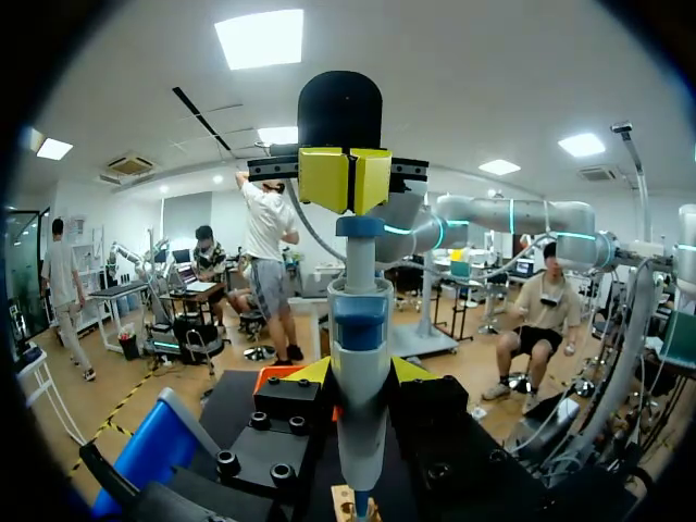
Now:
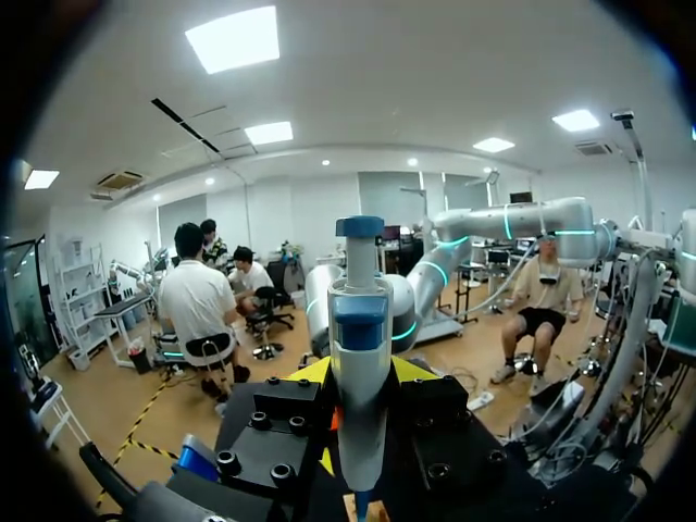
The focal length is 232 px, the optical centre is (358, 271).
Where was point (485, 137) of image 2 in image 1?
[491, 158]
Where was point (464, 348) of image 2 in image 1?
[458, 365]
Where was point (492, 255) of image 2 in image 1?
[490, 278]
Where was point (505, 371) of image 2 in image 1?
[498, 389]
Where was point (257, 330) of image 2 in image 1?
[250, 330]
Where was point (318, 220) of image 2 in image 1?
[319, 229]
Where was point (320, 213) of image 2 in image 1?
[322, 222]
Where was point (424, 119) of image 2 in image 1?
[434, 136]
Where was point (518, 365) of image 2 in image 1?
[512, 384]
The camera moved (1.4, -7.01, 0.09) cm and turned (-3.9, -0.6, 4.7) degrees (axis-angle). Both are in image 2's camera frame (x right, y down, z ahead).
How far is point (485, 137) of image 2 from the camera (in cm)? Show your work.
Same point in image 1: (491, 158)
Lens distortion: too large to triangulate
Estimated depth ≈ 298.9 cm
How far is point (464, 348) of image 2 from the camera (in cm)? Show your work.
Same point in image 1: (458, 365)
Lens distortion: too large to triangulate
Estimated depth ≈ 206.8 cm
